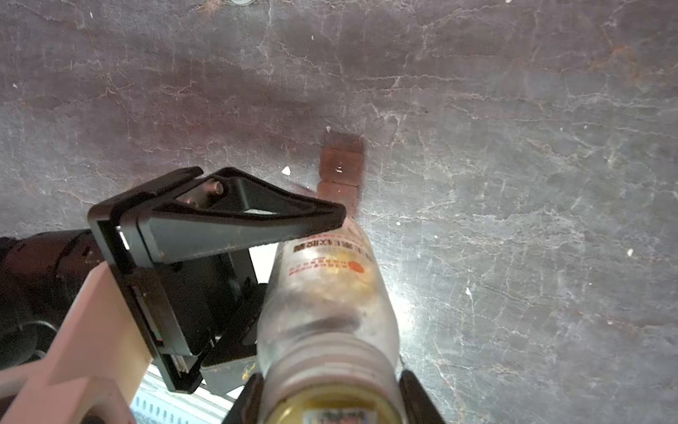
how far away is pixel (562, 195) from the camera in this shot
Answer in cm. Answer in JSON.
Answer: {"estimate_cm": 28.4}
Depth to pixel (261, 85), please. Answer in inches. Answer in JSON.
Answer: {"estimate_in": 12.1}
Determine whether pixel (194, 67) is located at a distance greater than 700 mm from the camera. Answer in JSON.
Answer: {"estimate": false}
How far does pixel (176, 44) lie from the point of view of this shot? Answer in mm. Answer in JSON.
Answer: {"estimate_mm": 314}
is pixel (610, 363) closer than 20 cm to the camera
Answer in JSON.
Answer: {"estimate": false}
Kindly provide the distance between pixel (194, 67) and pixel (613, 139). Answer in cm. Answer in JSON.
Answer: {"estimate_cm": 39.6}
